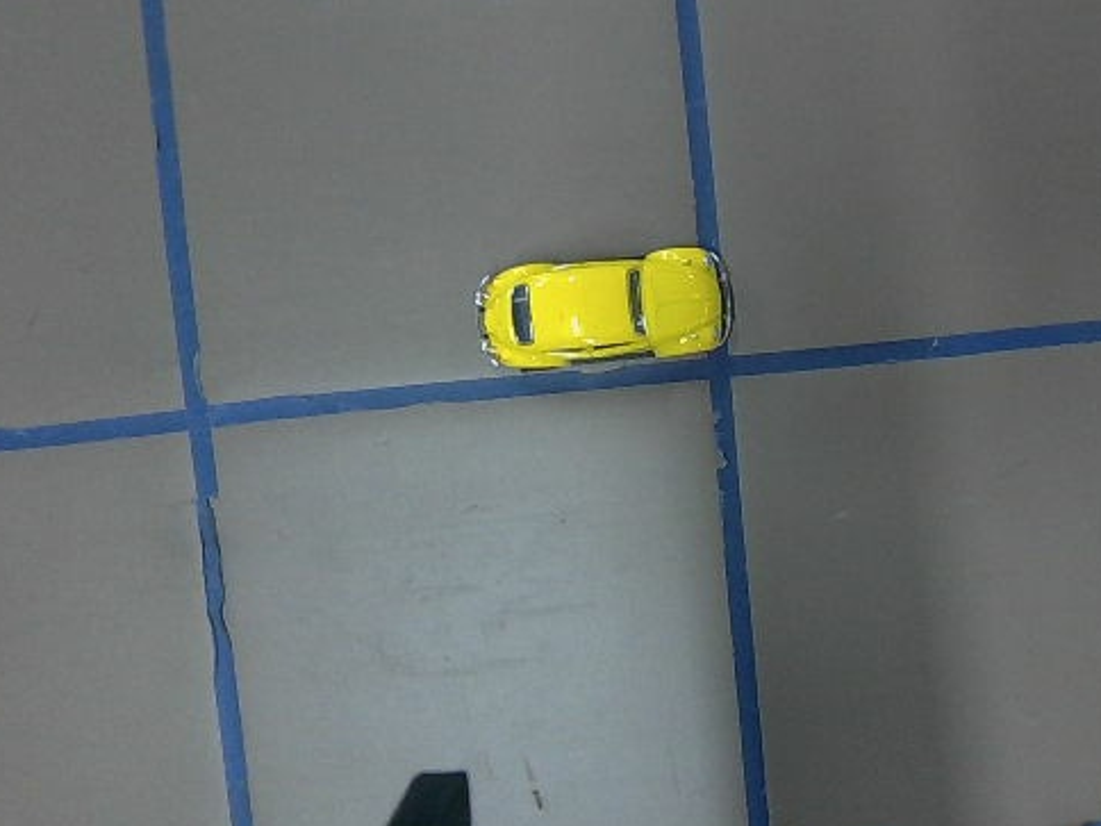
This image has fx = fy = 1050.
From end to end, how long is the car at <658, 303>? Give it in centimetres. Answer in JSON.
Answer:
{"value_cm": 11.4}
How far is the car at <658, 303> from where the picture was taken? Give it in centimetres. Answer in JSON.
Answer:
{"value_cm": 46.0}
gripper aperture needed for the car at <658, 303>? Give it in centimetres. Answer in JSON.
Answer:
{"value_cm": 4.2}
